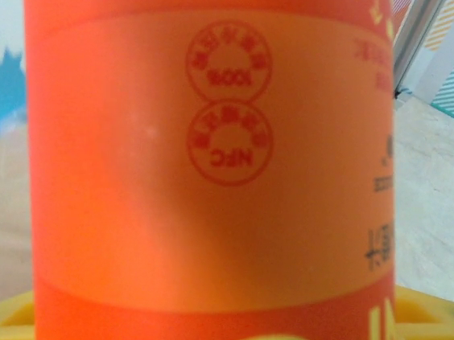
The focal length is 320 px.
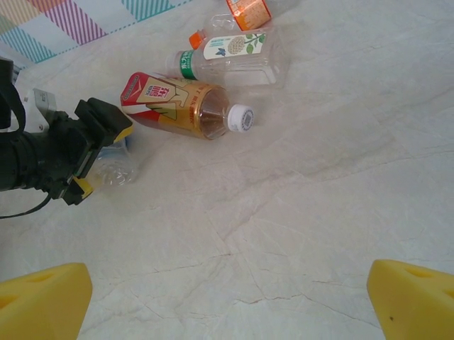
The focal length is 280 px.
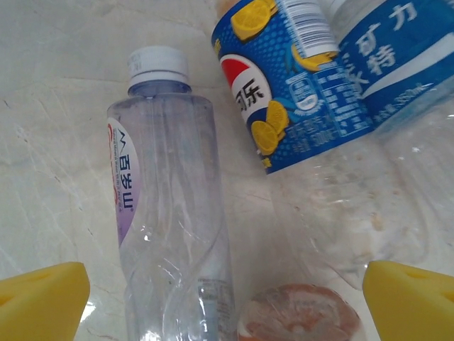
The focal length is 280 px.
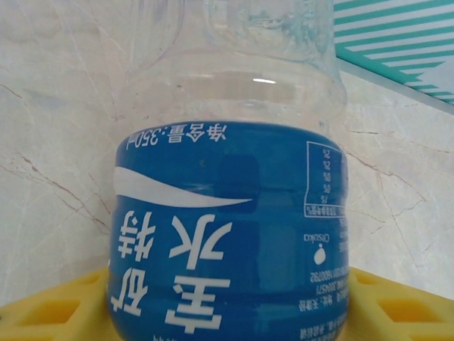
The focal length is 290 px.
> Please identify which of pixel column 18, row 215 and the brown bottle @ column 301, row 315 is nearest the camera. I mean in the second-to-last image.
the brown bottle @ column 301, row 315
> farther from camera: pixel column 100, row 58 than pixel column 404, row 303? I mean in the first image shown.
nope
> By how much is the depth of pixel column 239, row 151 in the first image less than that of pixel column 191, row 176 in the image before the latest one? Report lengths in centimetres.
8.7 centimetres
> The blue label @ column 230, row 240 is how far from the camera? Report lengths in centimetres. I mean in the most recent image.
around 6.1 centimetres
